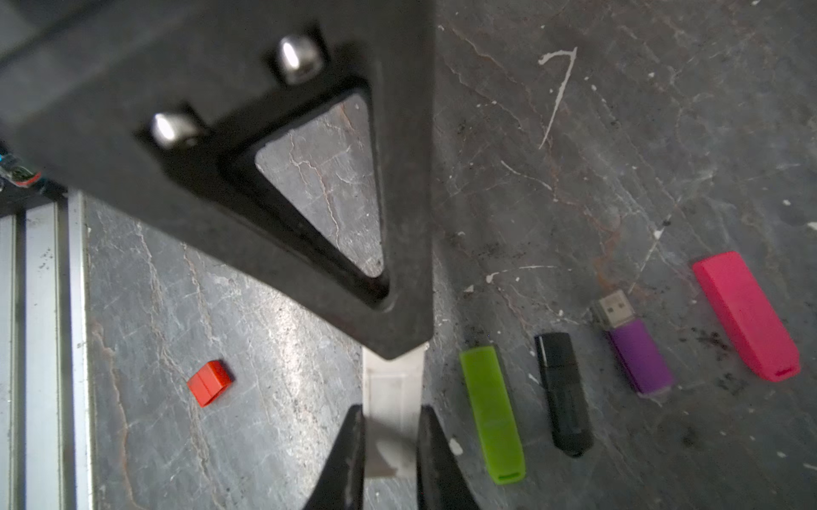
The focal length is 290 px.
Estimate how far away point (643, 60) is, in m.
0.177
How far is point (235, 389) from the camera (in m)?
0.162
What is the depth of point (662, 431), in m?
0.143
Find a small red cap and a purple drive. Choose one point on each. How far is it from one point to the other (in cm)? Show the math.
Small red cap: at (211, 379), depth ≈ 15.7 cm
Purple drive: at (631, 341), depth ≈ 14.4 cm
Difference across the image ≈ 22.0 cm
Depth difference = 15.7 - 14.4 = 1.3 cm
Distance = sqrt(difference across the image^2 + depth difference^2) = sqrt(22.0^2 + 1.3^2) = 22.0 cm
